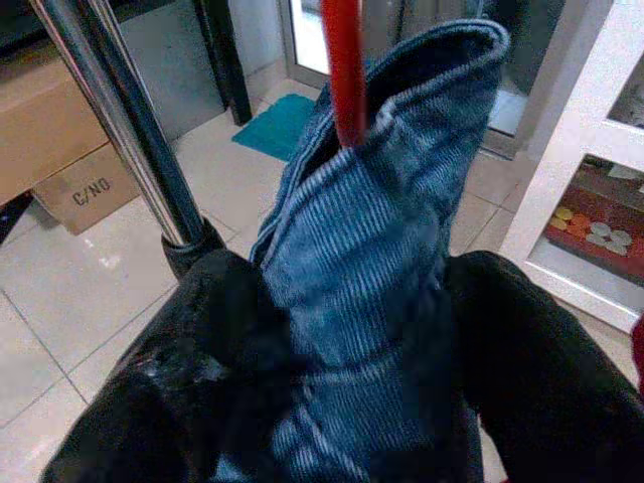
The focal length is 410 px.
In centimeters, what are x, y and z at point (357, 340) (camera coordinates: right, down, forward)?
(0.6, 1.8, 7.1)

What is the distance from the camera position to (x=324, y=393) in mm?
77

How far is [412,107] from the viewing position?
0.207 ft

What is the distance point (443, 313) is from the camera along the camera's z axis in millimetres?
76

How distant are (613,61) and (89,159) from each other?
115.0 cm

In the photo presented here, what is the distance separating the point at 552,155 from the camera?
70.2 centimetres

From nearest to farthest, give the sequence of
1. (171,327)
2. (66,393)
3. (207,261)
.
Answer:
1. (171,327)
2. (207,261)
3. (66,393)

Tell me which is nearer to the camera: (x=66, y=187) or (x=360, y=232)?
(x=360, y=232)

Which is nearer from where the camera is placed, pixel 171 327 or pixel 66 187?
pixel 171 327

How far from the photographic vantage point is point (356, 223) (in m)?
0.066

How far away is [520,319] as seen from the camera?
2.87 inches

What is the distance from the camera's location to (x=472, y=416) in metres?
0.081

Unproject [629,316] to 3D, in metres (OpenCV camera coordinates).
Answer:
(0.633, 0.162, 0.833)

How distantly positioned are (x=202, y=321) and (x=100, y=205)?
1259 millimetres

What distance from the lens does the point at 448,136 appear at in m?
0.071

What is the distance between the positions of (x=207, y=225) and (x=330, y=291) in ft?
0.489

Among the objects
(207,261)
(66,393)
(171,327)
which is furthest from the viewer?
(66,393)

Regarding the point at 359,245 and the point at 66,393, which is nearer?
the point at 359,245

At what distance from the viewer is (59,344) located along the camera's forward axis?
0.961 metres

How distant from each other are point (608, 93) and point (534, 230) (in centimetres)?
30.4

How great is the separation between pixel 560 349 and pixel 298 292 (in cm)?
4.6

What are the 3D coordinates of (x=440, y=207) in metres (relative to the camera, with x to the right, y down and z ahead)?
(0.022, -0.006, 0.074)

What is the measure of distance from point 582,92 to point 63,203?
47.16 inches
